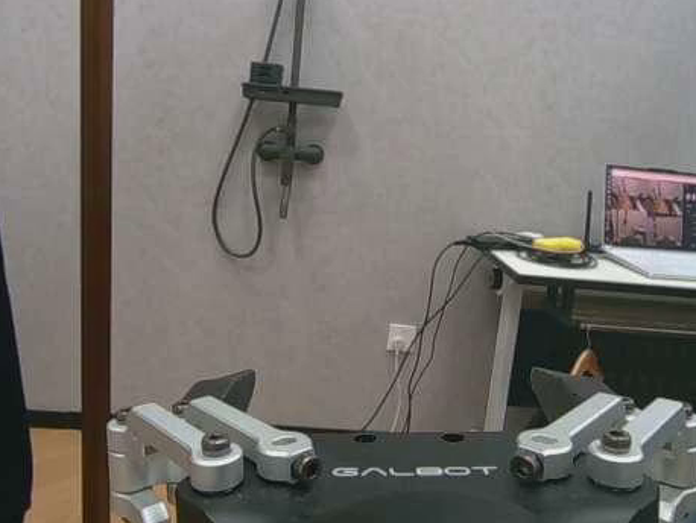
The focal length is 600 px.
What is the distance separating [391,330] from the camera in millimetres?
1925

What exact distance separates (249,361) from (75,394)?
563 millimetres

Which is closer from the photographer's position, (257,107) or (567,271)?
(567,271)

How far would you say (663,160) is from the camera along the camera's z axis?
182.5 cm

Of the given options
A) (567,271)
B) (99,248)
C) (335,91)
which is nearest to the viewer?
(99,248)

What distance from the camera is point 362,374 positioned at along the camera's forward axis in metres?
1.957

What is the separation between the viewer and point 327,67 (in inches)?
68.94

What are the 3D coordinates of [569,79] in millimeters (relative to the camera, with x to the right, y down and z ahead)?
(668, -548, 1772)

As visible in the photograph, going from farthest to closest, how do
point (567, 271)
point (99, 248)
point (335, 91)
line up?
point (335, 91), point (567, 271), point (99, 248)

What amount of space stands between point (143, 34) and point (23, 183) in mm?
572

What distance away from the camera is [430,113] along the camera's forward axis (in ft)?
5.856

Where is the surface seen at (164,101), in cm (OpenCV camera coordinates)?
(-53.7, -47.1, 176.0)

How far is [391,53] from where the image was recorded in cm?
174.7

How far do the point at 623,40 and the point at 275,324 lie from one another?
1.373 m

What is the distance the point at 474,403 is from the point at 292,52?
1.246 meters

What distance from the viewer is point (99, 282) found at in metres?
1.054

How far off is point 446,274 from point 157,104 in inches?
39.81

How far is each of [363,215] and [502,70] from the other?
60.0 centimetres

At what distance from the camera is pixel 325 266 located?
187.8 cm

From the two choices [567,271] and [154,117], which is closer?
[567,271]

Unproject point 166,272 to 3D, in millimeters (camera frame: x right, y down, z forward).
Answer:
(-559, 35, 1869)

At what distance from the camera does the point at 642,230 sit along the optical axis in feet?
5.432
